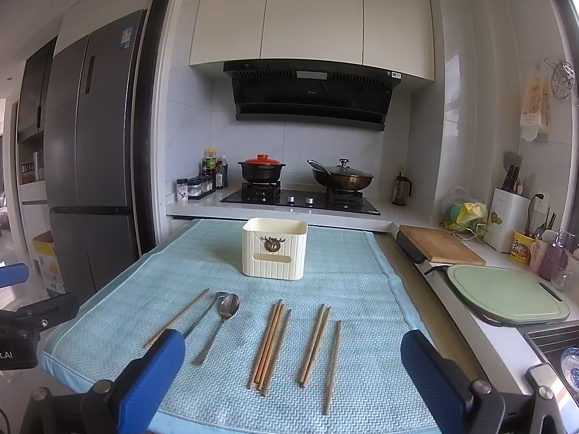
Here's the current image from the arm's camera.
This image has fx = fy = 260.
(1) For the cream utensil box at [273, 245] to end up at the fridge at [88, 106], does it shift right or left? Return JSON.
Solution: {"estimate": "left"}
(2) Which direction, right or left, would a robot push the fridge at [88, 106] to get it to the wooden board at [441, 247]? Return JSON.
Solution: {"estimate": "right"}
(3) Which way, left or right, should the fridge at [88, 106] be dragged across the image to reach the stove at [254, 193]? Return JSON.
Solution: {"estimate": "right"}
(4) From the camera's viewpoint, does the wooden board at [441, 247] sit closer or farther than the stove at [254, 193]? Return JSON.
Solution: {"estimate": "closer"}
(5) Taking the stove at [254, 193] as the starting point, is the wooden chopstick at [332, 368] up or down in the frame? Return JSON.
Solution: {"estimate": "down"}
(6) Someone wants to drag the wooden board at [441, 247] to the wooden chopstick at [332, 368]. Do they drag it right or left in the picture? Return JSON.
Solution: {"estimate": "left"}
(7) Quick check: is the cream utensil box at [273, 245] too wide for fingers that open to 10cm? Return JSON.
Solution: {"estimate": true}
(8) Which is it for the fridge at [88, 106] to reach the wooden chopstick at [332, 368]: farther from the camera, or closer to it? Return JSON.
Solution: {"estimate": "closer"}
